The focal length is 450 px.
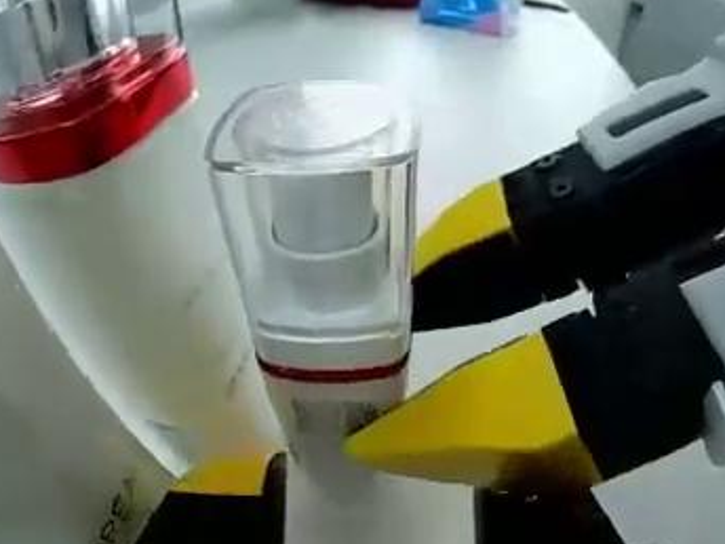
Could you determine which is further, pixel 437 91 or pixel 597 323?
pixel 437 91

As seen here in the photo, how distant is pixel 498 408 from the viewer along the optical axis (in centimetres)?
6.3

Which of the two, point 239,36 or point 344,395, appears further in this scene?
point 239,36

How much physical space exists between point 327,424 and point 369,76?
39.4 cm

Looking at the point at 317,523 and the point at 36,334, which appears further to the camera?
the point at 317,523

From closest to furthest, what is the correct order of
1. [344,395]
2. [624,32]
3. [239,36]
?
[344,395] → [239,36] → [624,32]

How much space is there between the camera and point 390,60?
0.45m

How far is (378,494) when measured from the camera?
134 millimetres

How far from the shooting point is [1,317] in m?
0.04

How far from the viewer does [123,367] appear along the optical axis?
0.08 m

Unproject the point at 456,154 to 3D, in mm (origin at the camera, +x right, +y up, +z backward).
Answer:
(64, 80, -293)

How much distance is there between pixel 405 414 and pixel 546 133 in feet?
1.03

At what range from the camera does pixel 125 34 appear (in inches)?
2.20

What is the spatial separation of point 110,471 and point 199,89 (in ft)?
1.39

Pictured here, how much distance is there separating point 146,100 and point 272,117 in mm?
23

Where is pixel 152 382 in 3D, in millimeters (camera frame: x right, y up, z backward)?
(-45, -24, -87)

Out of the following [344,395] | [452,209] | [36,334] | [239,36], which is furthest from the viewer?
[239,36]

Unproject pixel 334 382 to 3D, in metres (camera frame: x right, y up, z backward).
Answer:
(-0.005, -0.019, -0.074)

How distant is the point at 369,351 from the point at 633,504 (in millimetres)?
130

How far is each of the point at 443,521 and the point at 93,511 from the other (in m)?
0.11

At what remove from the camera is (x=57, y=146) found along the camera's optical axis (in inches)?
2.03

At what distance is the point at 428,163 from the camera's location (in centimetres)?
28.4

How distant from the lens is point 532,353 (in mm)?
64
